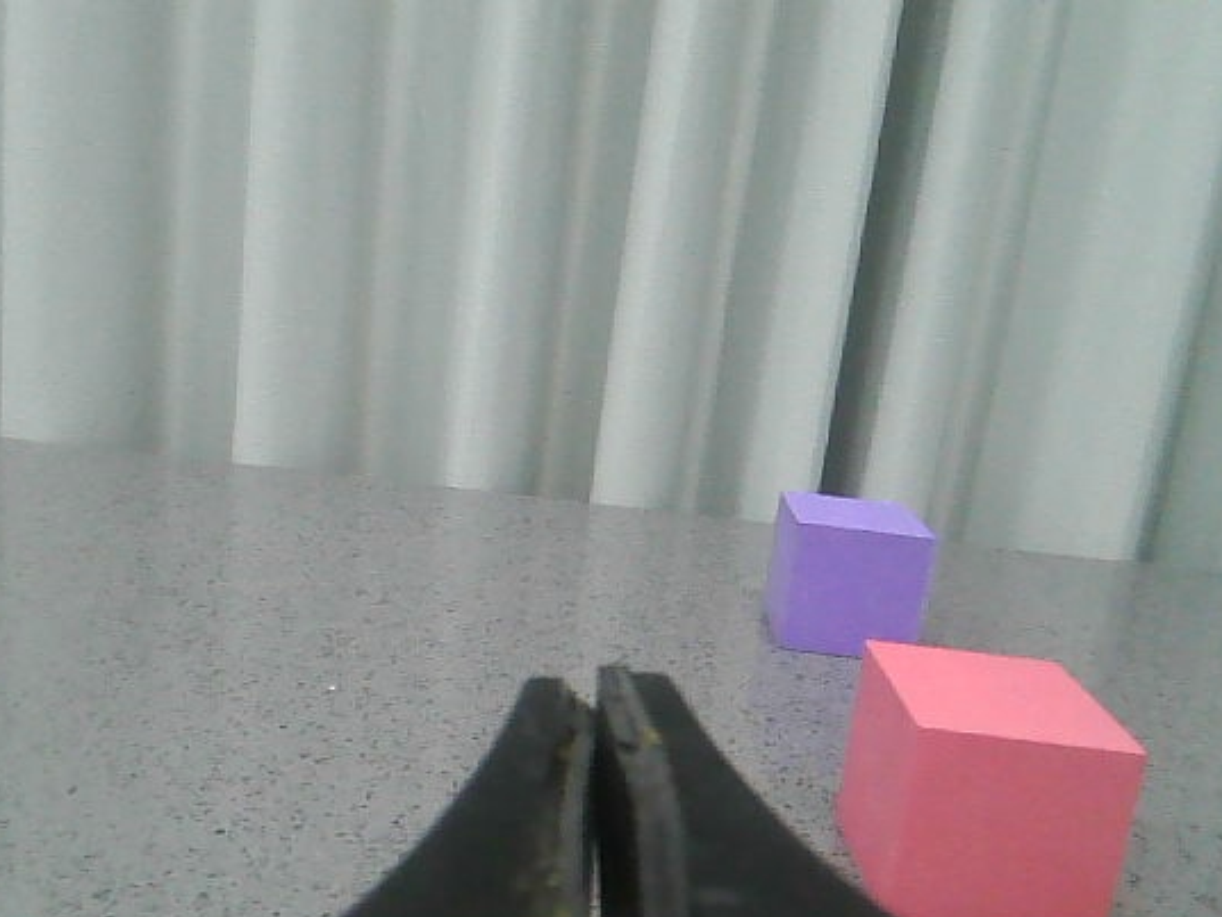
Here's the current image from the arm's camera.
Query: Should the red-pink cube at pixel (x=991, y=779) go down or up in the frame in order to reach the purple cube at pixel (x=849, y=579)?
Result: Up
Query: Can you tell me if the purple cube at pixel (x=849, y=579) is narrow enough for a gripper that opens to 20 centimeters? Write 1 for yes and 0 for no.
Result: 1
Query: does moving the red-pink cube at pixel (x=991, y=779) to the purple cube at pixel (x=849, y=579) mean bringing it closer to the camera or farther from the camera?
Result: Farther
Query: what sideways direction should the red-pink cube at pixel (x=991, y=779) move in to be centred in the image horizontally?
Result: Left
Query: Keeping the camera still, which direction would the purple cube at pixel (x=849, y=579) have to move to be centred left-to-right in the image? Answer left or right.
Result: Left
